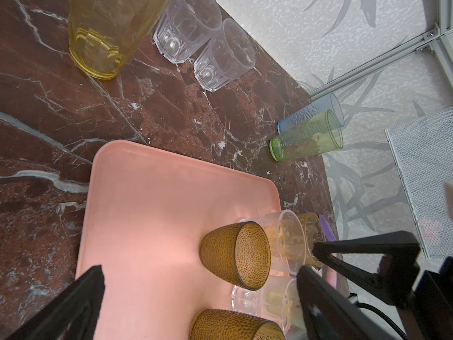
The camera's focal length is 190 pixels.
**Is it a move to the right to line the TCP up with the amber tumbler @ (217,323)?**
Yes.

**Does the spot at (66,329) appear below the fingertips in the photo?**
Yes.

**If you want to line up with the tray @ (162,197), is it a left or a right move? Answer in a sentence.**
Pretty sure it's left.

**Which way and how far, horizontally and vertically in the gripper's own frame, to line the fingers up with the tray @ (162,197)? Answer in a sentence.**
It's 0.052 m left and 0.063 m down.

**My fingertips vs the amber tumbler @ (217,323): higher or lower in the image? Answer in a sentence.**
The fingertips are higher in the image.

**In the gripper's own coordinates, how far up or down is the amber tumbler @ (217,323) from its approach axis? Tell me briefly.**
Estimate: 0.160 m down.

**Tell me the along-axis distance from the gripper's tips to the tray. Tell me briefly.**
Roughly 0.159 m ahead of the tips.

